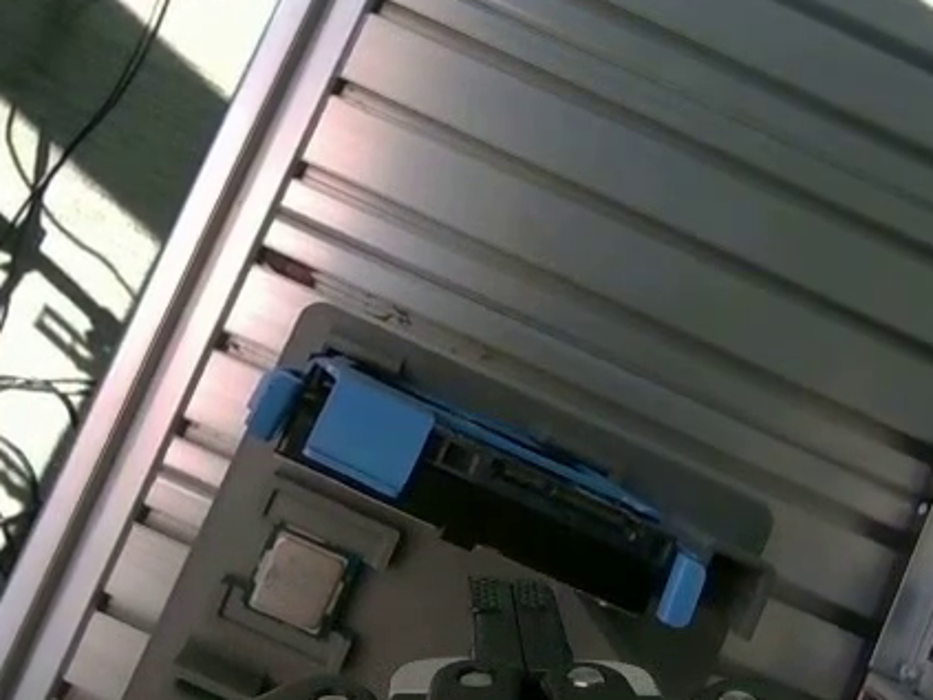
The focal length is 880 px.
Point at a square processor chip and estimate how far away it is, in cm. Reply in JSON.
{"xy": [298, 577], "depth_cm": 34.7}
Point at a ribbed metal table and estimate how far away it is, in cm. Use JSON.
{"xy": [737, 73], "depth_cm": 38.4}
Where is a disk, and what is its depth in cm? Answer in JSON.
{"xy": [484, 482], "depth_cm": 21.7}
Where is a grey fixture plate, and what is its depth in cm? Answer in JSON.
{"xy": [470, 380], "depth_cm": 36.9}
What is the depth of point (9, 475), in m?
1.205
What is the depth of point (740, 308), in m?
0.378
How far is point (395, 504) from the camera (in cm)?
21.4
